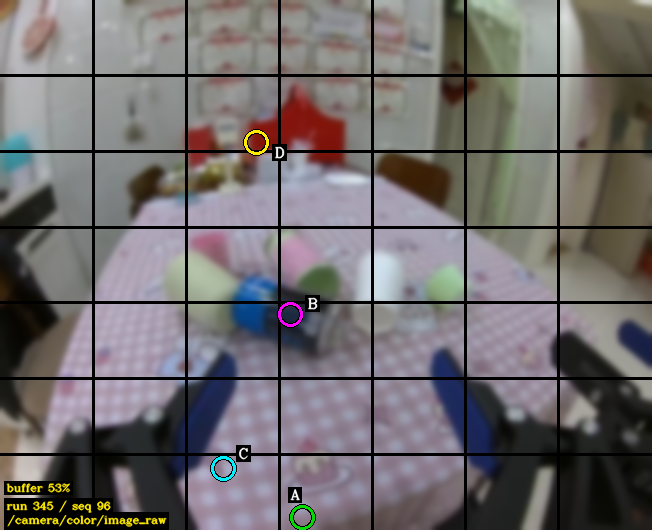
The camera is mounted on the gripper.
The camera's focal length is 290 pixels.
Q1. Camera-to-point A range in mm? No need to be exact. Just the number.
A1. 161

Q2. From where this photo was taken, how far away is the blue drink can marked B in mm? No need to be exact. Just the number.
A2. 294

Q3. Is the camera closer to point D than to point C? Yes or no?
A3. No.

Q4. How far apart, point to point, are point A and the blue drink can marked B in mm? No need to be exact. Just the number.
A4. 196

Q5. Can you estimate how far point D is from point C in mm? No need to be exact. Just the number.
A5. 1206

